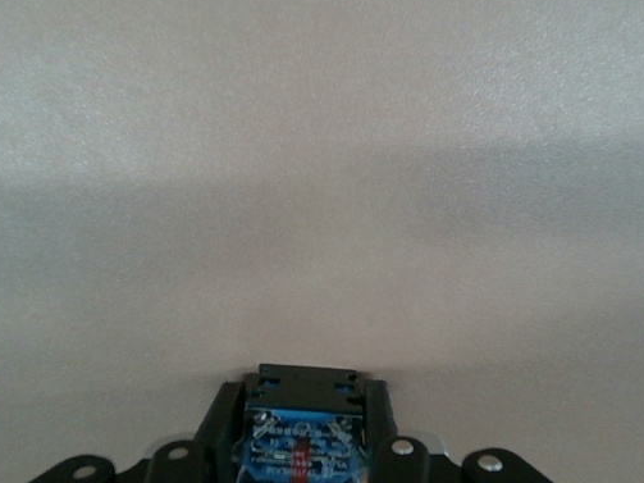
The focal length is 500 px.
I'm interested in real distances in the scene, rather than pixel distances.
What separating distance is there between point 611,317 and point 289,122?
4.70 inches

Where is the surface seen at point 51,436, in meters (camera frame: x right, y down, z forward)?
(-0.085, 0.062, 0.161)

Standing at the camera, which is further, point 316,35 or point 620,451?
point 620,451

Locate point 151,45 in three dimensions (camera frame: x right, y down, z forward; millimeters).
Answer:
(-49, -56, 141)

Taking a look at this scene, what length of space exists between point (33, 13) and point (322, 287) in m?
0.115

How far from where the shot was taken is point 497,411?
6.38 inches

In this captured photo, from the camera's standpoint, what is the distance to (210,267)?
15.2cm

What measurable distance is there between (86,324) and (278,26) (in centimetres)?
10.7

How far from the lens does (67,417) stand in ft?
0.524

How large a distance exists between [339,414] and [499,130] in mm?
95

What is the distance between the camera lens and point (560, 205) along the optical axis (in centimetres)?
15.1

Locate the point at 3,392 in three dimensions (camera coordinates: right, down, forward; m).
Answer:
(-0.099, 0.047, 0.158)

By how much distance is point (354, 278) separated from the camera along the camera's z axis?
0.505 ft

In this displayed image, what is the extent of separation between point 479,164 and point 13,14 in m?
0.142

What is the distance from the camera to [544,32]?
0.466 ft

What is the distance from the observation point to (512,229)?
15.2 centimetres

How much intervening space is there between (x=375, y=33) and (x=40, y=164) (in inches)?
4.16

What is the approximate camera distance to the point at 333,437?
0.452 ft

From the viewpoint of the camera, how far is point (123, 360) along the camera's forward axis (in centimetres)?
15.7

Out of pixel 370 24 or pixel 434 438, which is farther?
pixel 434 438
